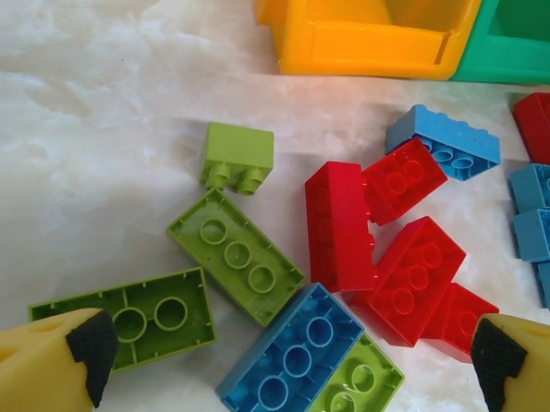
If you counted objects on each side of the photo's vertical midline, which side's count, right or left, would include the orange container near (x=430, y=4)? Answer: right
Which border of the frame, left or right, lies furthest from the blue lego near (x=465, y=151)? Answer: left
